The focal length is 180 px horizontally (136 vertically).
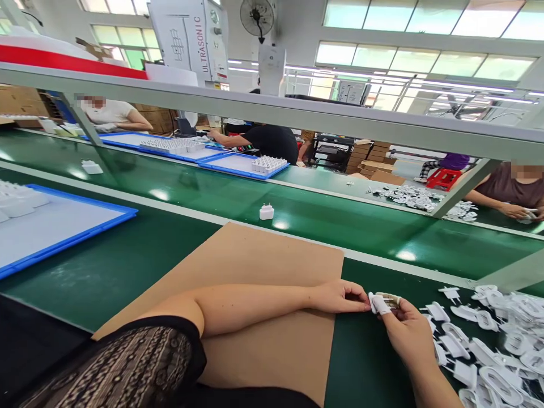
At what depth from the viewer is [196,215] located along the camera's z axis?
24.94 inches

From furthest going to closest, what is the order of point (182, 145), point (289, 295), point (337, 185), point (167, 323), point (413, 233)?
point (182, 145), point (337, 185), point (413, 233), point (289, 295), point (167, 323)

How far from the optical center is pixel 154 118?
3.924 m

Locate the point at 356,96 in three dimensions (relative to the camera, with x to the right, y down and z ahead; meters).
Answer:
(1.170, -1.978, 2.341)

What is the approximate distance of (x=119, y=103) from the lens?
1528 mm

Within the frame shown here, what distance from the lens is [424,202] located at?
2.538 ft

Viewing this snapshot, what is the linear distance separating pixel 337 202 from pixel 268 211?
0.350 meters

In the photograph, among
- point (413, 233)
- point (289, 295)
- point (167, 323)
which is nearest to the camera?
point (167, 323)

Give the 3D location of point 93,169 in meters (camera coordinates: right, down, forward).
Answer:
(-0.757, -0.193, 0.897)

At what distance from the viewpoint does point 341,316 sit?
1.080 feet

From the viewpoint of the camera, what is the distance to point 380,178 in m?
1.524

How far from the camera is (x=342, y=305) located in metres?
0.307

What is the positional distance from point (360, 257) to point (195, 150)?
1326 millimetres

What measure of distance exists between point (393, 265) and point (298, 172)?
91.8 centimetres

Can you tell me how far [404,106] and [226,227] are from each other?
18.097 feet

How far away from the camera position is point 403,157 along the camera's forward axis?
10.650ft

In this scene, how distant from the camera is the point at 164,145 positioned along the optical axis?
4.028ft

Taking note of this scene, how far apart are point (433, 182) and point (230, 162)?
3602 millimetres

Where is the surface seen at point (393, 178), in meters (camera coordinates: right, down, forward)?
(1.122, -0.313, 1.482)

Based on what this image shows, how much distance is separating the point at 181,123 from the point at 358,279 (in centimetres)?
182.1

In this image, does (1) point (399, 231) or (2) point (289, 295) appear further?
(1) point (399, 231)

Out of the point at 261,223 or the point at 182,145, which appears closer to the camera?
the point at 261,223
